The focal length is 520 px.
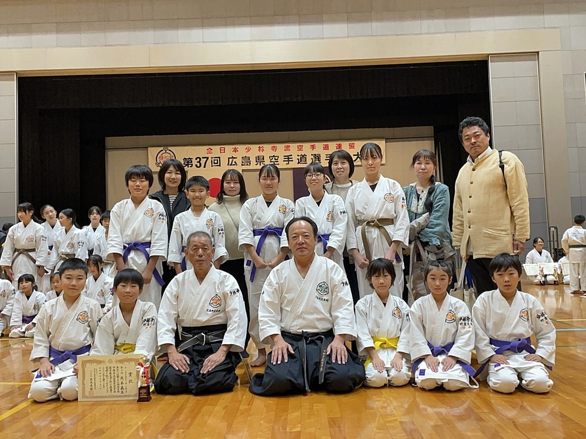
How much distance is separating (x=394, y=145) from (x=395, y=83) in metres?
2.15

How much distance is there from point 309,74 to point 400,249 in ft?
22.4

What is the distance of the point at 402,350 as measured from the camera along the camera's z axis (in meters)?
3.42

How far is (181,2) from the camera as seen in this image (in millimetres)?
9922

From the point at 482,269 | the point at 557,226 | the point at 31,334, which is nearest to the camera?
the point at 482,269

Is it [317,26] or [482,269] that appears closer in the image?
[482,269]

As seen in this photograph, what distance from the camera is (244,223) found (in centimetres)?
426

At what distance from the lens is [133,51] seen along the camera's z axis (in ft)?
32.4

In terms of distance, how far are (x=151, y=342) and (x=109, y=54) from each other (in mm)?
7910

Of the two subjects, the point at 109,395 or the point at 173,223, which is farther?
the point at 173,223

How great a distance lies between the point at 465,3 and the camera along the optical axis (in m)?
9.82

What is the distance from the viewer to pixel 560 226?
9688 millimetres

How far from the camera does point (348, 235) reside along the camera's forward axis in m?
4.22

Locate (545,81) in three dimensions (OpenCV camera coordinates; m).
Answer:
(4.73, -2.58, 9.73)

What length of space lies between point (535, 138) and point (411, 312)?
25.2 feet

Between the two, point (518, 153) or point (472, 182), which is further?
point (518, 153)

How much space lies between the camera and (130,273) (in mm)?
3561

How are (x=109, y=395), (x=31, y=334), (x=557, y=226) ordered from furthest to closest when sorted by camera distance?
(x=557, y=226)
(x=31, y=334)
(x=109, y=395)

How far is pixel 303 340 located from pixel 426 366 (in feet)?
2.60

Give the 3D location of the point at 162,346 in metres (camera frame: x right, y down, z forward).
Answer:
(-0.89, 0.87, 3.54)

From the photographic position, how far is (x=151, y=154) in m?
12.0

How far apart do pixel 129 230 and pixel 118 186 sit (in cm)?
867

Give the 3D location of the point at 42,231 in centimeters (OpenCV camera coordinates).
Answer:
(-356, 17, 741)
